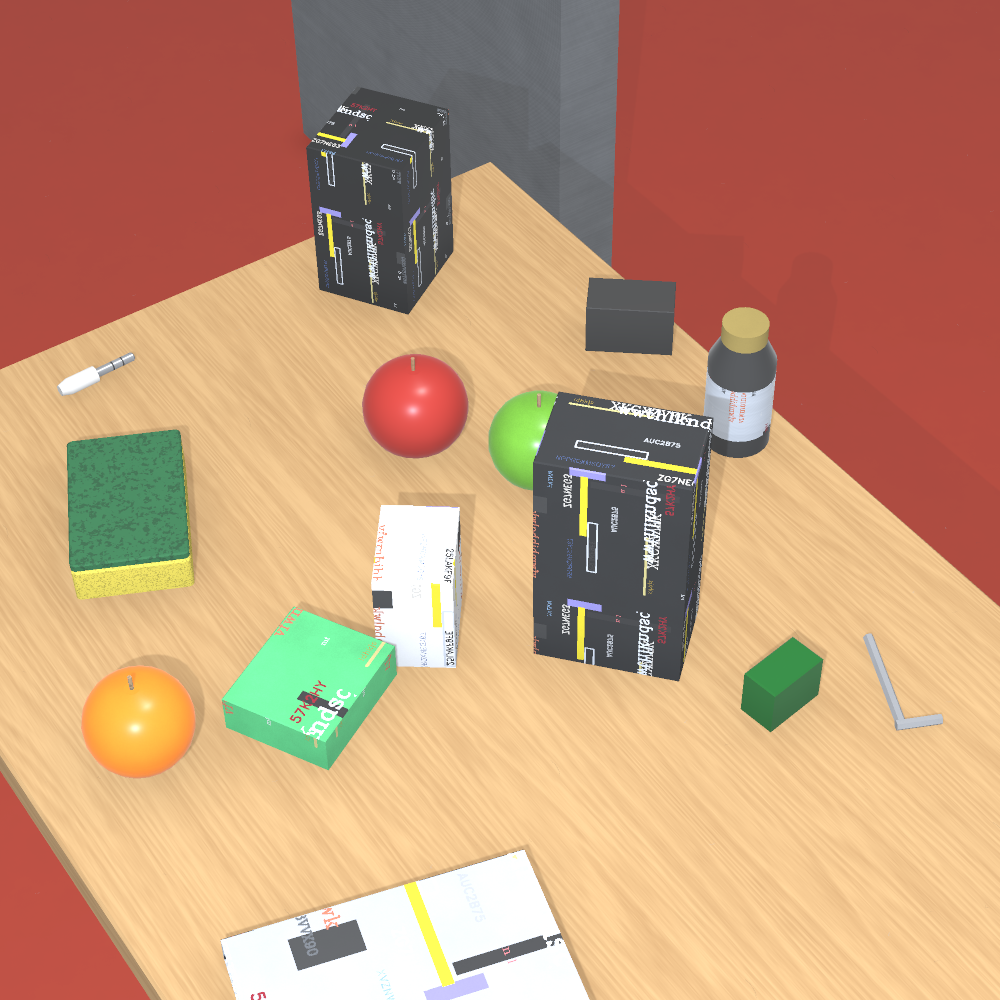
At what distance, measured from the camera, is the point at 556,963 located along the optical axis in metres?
1.140

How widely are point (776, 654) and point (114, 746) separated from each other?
0.384 m

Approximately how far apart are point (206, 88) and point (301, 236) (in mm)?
400

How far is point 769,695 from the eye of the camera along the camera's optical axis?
124.9 cm

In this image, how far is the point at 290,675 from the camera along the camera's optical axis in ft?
4.163

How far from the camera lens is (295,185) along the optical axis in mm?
3141

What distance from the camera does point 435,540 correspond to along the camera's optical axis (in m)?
1.278

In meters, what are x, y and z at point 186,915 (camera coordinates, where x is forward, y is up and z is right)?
(1.186, -0.227, -0.172)

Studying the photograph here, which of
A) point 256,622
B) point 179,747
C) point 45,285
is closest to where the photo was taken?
point 179,747

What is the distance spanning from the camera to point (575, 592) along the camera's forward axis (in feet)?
4.149

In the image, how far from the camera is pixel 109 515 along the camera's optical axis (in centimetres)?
135.6

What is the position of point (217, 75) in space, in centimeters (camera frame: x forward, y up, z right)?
(333.8, 65.4, -43.5)

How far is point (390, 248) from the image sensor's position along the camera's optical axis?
4.917 ft

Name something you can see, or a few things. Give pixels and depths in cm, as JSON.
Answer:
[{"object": "block", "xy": [781, 684], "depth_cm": 125.1}, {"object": "box", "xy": [381, 199], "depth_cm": 147.1}]

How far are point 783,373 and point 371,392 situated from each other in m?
1.514

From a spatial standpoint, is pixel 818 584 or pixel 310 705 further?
pixel 818 584

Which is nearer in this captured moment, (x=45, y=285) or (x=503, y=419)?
(x=503, y=419)

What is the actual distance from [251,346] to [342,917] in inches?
19.38
